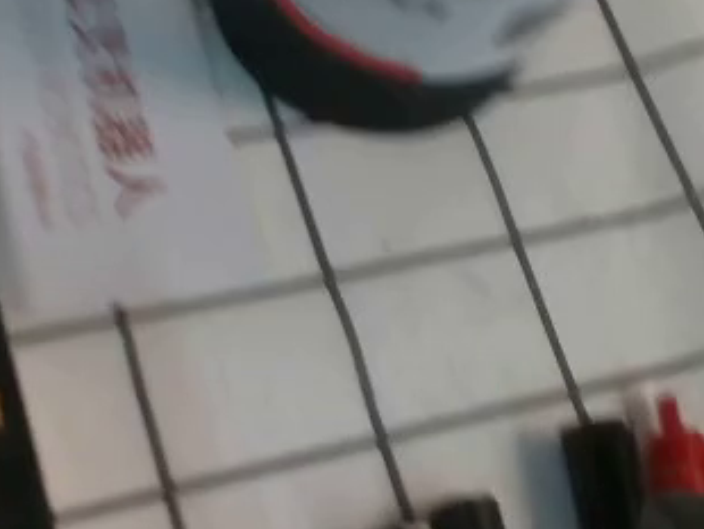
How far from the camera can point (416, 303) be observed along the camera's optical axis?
306 millimetres

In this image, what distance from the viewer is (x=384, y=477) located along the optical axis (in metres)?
0.285

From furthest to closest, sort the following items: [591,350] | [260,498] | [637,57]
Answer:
[637,57] → [591,350] → [260,498]

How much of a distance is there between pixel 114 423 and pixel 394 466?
0.059 m

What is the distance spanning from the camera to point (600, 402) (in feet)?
1.012

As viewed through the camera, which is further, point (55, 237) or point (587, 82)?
point (587, 82)

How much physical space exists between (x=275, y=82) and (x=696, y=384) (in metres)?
0.117

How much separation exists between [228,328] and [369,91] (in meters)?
0.061

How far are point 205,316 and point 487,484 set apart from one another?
6.9cm

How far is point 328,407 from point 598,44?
0.126 m

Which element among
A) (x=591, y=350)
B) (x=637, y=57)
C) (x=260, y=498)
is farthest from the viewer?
(x=637, y=57)

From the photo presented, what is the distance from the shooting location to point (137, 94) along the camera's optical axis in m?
0.309

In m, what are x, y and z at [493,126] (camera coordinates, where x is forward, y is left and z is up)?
(0.333, -0.034, 0.033)

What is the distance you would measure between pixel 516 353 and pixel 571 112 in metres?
0.068

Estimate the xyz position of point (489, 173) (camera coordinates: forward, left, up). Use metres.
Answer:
(0.327, -0.032, 0.021)

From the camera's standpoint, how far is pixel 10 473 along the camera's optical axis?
0.750 feet

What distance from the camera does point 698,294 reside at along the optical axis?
32.9cm

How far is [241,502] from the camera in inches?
10.78

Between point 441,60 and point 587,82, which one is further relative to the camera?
point 587,82

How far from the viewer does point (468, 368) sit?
0.303 meters

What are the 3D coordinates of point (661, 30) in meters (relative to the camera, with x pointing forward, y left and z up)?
(0.361, -0.079, 0.060)

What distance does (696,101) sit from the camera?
354 millimetres

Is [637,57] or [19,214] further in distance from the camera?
[637,57]
